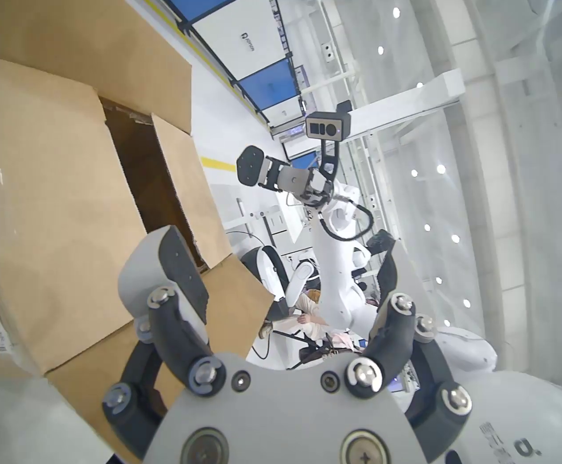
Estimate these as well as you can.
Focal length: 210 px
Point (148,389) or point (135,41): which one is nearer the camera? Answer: It's point (148,389).
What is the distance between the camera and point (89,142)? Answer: It's roughly 19.9 cm from the lens.
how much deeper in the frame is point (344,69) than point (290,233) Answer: Roughly 330.3 cm.
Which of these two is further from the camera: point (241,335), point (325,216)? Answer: Point (325,216), I'd say.
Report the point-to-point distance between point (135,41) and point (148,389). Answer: approx 37.7 cm
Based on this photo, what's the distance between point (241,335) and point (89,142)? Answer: ~27.6 cm
